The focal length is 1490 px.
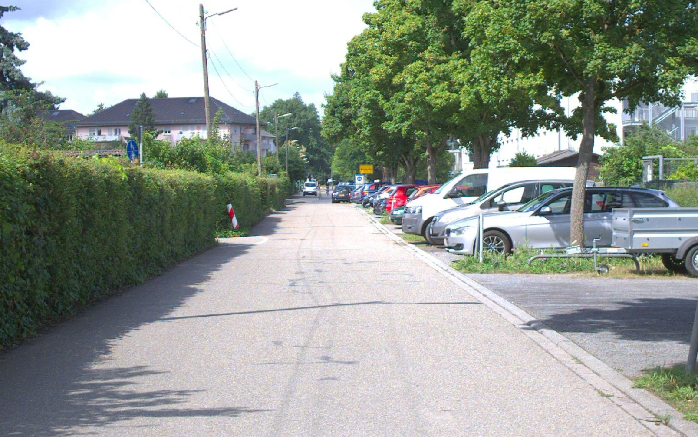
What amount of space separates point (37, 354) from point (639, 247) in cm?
1266

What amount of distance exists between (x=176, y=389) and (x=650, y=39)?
1520cm

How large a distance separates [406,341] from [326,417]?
434cm

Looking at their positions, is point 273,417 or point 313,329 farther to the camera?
point 313,329

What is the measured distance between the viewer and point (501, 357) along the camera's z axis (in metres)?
12.8

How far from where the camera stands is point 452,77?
39.9 m

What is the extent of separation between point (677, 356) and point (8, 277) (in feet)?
18.8

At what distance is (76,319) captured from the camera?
15469 mm

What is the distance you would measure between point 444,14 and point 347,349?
2839 centimetres

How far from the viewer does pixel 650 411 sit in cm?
995

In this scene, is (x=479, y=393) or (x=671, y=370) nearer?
(x=479, y=393)

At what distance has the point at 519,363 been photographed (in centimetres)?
1238

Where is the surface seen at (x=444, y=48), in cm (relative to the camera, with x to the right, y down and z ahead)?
(245, -433, 3819)

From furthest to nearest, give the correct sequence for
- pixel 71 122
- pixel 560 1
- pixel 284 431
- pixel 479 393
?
1. pixel 71 122
2. pixel 560 1
3. pixel 479 393
4. pixel 284 431

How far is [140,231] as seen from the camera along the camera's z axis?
811 inches

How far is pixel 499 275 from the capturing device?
24363 millimetres

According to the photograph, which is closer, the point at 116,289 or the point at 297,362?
the point at 297,362

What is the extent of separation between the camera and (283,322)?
1563cm

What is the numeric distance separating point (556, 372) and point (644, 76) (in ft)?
54.4

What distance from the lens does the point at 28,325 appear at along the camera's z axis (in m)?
13.6

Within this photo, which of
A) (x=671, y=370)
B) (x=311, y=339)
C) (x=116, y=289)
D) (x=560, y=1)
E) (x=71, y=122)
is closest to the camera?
(x=671, y=370)

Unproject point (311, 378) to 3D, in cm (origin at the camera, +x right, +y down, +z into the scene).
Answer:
(-29, 119, 1124)

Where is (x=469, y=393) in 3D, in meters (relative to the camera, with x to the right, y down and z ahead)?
(0.86, 1.24, 10.69)
